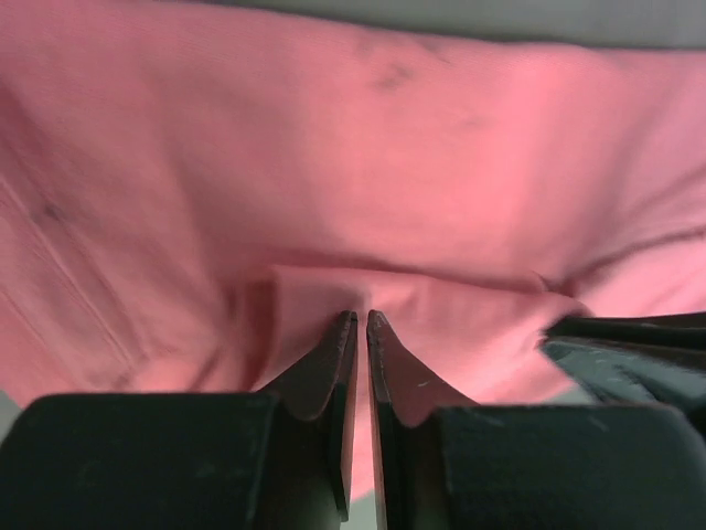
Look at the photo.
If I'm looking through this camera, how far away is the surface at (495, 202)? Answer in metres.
The camera is 0.183m from the surface at (495, 202).

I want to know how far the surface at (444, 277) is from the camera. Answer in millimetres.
I'd estimate 192mm.

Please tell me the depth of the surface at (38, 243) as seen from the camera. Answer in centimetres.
I'd say 10.2cm.

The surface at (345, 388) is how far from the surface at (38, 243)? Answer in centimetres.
The distance is about 8.1cm.

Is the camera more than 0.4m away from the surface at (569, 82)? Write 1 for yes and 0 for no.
0

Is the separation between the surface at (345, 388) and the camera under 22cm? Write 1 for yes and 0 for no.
1

